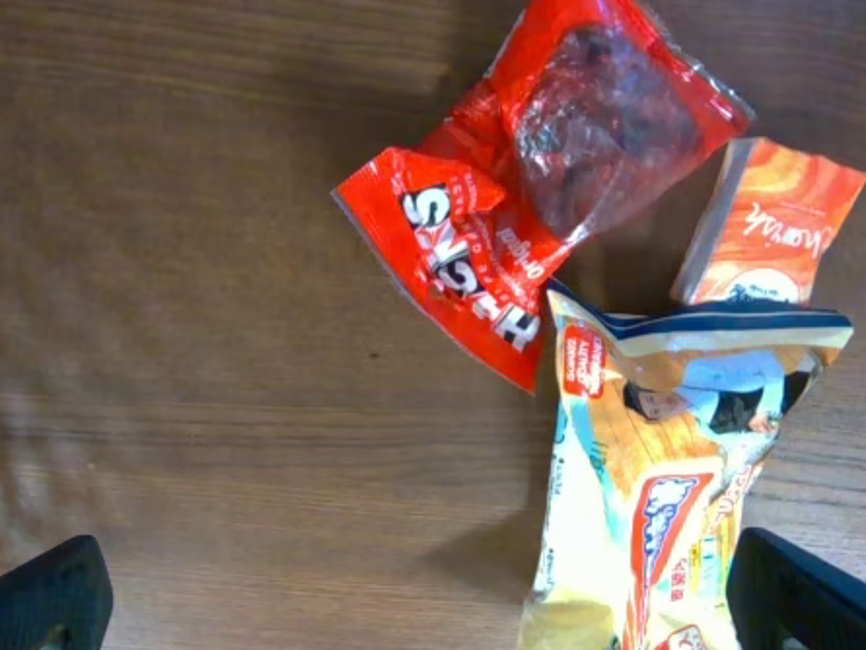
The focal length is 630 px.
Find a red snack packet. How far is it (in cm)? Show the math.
Position in the image: (598, 115)
Opposite edges: (418, 306), (670, 43)
Apparent size = √((670 - 418)² + (306 - 43)²) = 364 px
Physical size ≈ 14.0 cm
Depth = focal length · physical size / apparent size = 630 · 14.0 / 364 = 24.2 cm
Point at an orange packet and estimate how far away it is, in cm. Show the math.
Position in the image: (787, 193)
Opposite edges: (743, 299), (801, 152)
Apparent size = √((801 - 743)² + (299 - 152)²) = 158 px
Physical size ≈ 6.2 cm
Depth = focal length · physical size / apparent size = 630 · 6.2 / 158 = 24.7 cm
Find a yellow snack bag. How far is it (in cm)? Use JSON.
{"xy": [684, 382], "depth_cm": 24.7}
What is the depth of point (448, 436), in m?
0.30
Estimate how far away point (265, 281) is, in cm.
28.8
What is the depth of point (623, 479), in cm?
24.2
